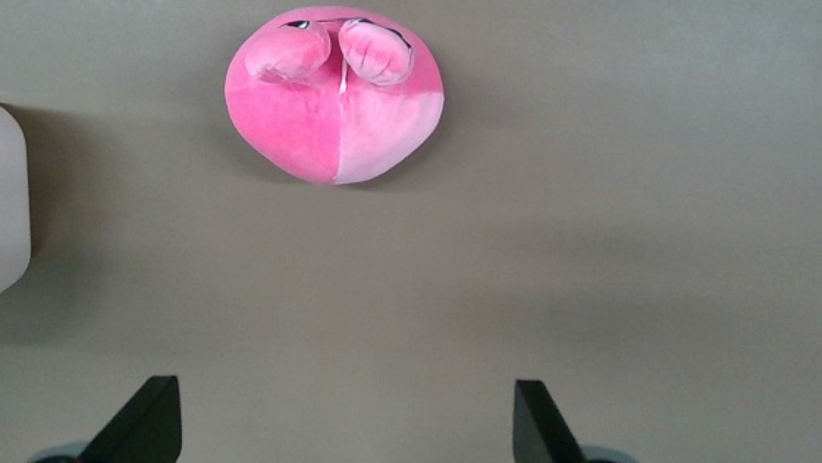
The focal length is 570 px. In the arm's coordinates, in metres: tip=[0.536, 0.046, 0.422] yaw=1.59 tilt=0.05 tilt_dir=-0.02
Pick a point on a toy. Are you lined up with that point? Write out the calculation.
Toy: at (336, 96)
Where the gripper would land: (377, 179)
Error right in the picture ≈ -0.025 m
Error up in the picture ≈ 0.085 m
Picture right, in the arm's axes = (cos(yaw), sin(yaw)) = (cos(1.59), sin(1.59)) = (-0.019, 1.000)
Picture up, in the arm's axes = (-sin(yaw), cos(yaw)) = (-1.000, -0.019)
Move = error right × picture right + error up × picture up = -0.025 × (-0.019, 1.000) + 0.085 × (-1.000, -0.019) = (-0.085, -0.027) m
Goal = tip + move = (0.536, 0.046) + (-0.085, -0.027) = (0.451, 0.019) m
Distance to move = √((-0.085)² + (-0.027)²) = 0.089 m
Lined up (within 0.02 m)? 0.089 ≥ 0.02, so no
